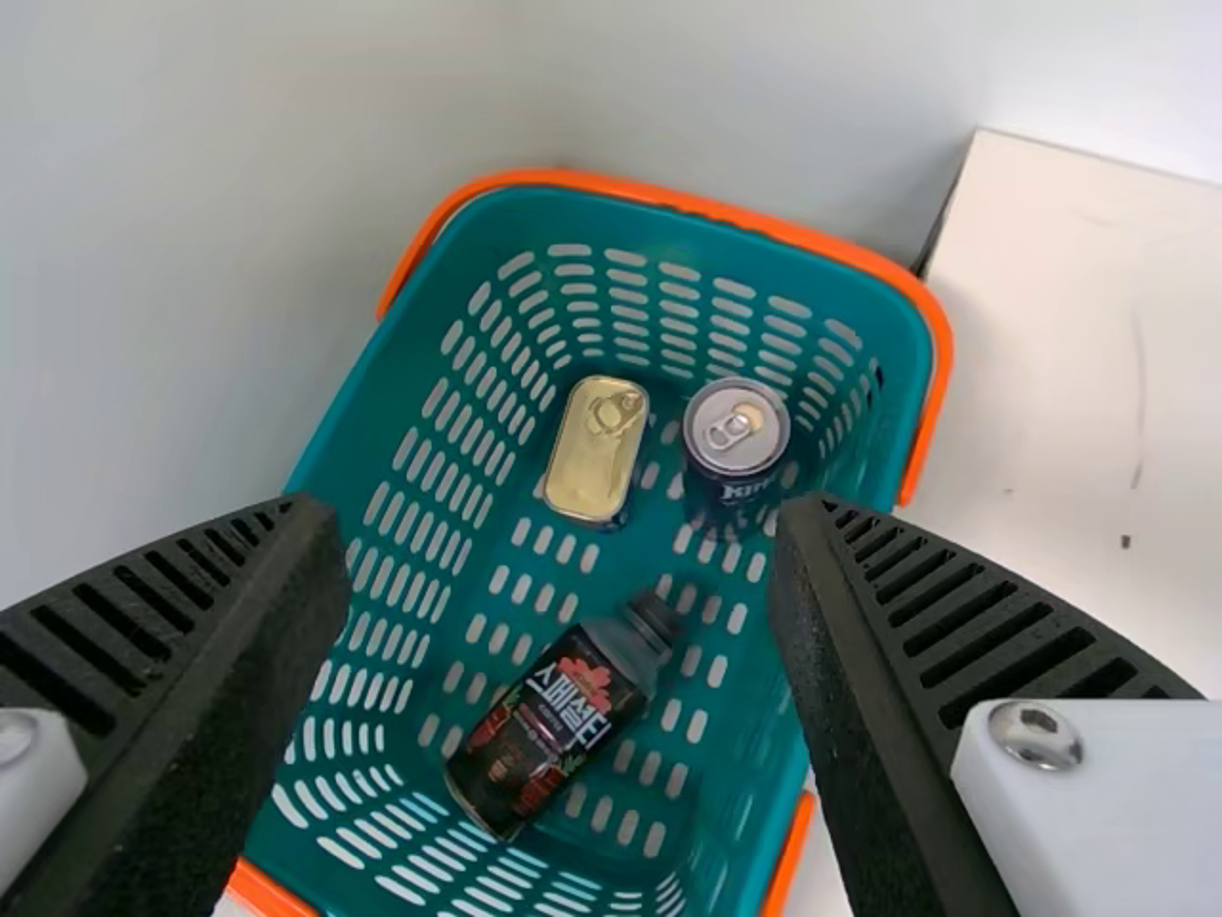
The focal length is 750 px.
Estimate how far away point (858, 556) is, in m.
0.10
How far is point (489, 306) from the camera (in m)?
0.45
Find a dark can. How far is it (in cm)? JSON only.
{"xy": [736, 436], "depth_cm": 38.4}
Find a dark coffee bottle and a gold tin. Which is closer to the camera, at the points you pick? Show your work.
Dark coffee bottle: at (558, 728), depth ≈ 42.5 cm
Gold tin: at (594, 447), depth ≈ 50.0 cm
Depths: 42.5 < 50.0
Closer: dark coffee bottle
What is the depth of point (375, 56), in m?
0.42
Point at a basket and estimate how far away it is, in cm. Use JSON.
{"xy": [447, 363], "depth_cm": 42.7}
